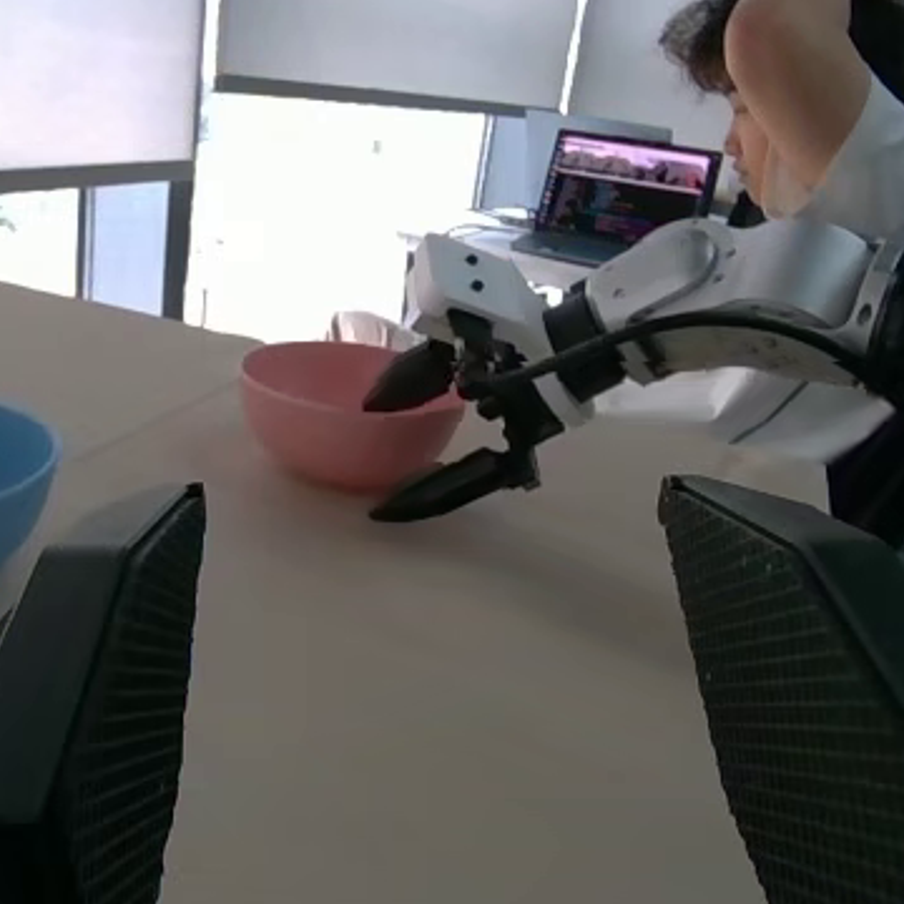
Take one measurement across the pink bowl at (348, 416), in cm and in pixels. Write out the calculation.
Physical span ~ 11.3 cm
Endpoints: (245, 399), (454, 434)
Span in pixels = sqrt((454 - 245)**2 + (434 - 399)**2) = 212 px
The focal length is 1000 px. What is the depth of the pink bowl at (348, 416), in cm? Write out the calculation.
Depth = focal length * physical span / span in pixels = 1000 * 11.3 / 212 = 53.3 cm
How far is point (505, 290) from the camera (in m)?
0.467
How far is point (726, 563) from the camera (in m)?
0.088
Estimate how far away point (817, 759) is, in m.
0.072
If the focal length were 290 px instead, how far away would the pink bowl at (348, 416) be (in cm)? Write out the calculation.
Depth = focal length * physical span / span in pixels = 290 * 11.3 / 212 = 15.5 cm
